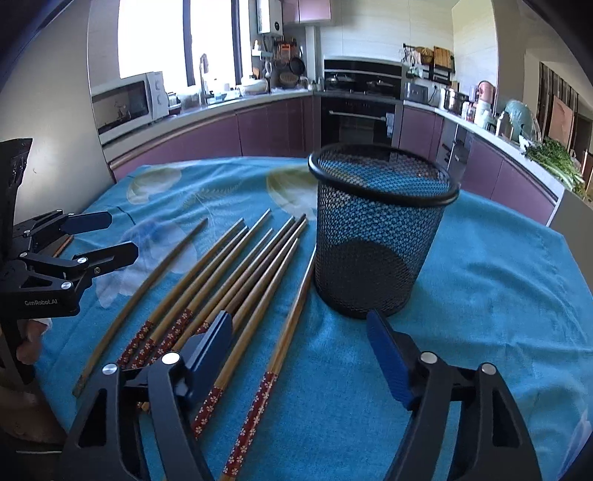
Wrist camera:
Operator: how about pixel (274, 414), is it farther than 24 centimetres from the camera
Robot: No
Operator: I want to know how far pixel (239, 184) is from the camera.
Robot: 29.9 centimetres
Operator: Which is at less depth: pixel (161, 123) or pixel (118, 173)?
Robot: Pixel (118, 173)
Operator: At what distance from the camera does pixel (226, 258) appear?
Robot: 19.3 centimetres
